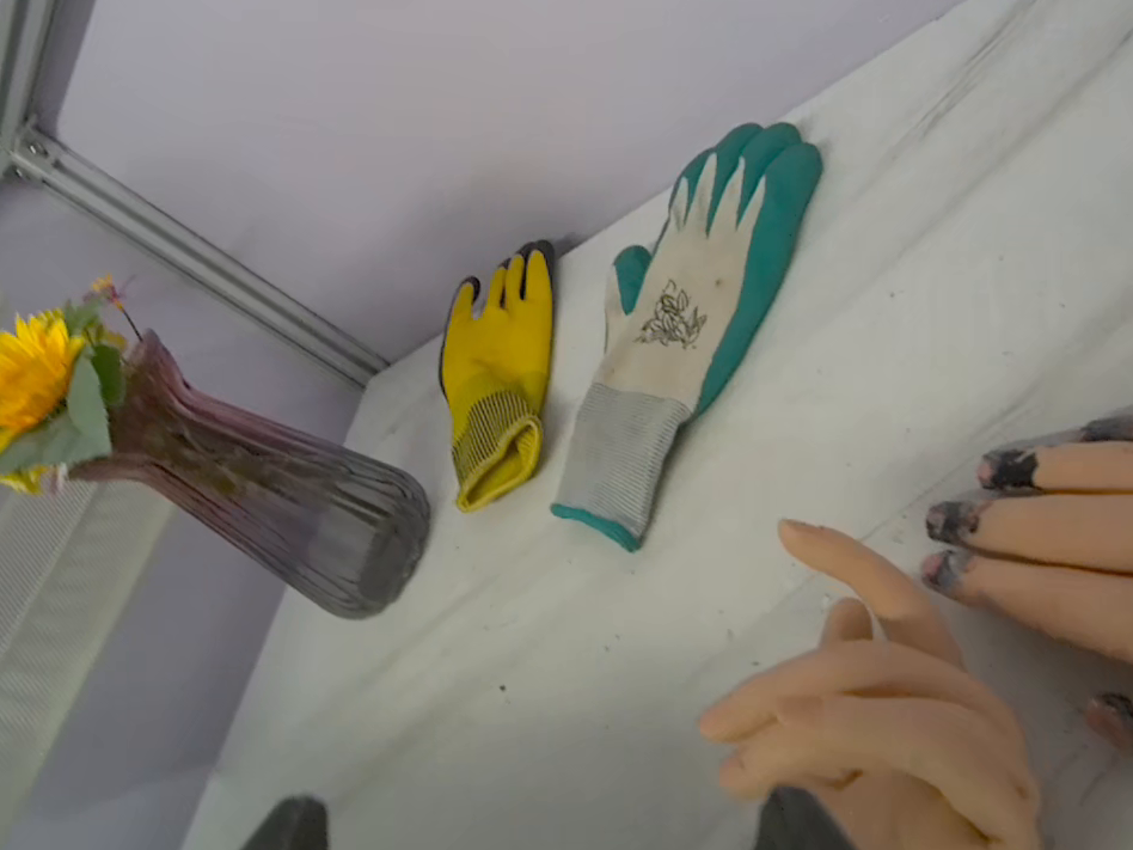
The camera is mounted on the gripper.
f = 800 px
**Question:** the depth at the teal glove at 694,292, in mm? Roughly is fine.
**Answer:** 411

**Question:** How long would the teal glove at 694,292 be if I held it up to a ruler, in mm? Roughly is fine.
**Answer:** 217

